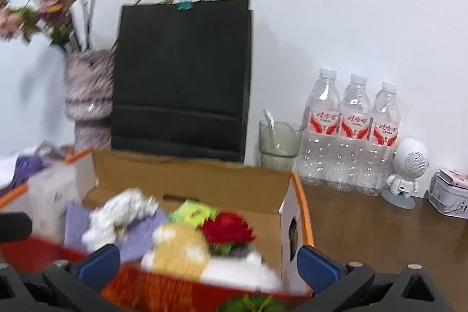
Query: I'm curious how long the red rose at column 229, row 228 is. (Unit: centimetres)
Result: roughly 5.1 cm
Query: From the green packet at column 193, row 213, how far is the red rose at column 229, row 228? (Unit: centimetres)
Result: roughly 9.0 cm
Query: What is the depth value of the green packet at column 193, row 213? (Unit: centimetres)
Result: roughly 34.9 cm
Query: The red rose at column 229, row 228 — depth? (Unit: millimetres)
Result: roughly 269 mm
